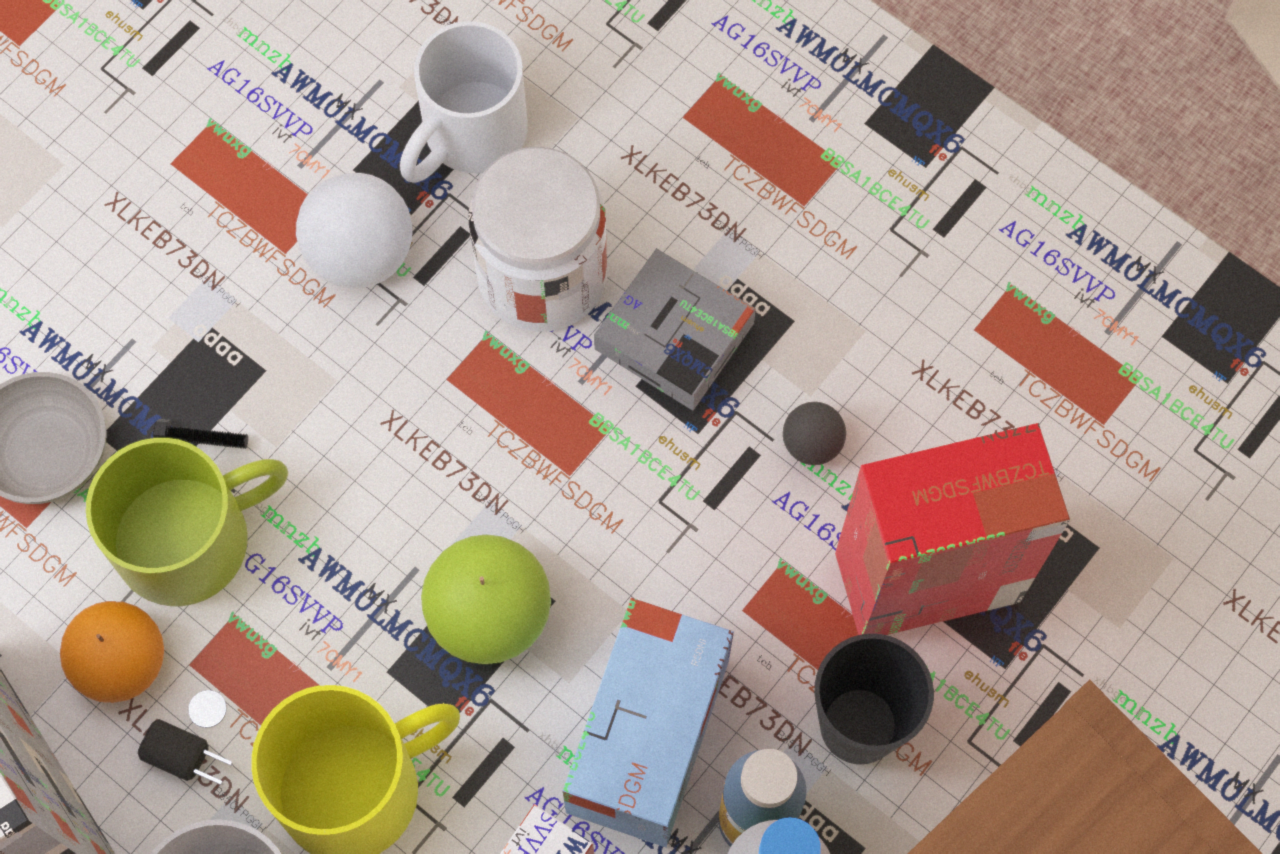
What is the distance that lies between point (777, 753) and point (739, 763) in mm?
39

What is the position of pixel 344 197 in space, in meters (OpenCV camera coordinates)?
(-0.184, -0.143, 1.441)

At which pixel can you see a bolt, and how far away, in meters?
(199, 435), 1.452 meters

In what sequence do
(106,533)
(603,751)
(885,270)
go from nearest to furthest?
(603,751)
(106,533)
(885,270)

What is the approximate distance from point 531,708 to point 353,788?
0.117m

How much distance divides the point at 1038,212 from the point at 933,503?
1.069 ft

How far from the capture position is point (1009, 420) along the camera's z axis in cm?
147.0

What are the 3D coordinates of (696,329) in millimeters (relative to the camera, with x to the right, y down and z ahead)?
(36, -62, 1461)

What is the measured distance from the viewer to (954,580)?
1.332 meters

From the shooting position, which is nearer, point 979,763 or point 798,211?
point 979,763

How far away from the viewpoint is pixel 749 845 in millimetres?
1217

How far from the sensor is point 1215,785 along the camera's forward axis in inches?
54.84

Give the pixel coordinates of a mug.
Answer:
(174,518)

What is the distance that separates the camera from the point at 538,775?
54.87 inches

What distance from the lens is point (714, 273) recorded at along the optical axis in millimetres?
1503

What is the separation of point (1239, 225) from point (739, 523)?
3.492 ft

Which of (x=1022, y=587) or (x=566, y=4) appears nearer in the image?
(x=1022, y=587)

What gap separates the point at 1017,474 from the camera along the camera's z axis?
4.179 feet

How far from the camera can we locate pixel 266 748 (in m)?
1.321
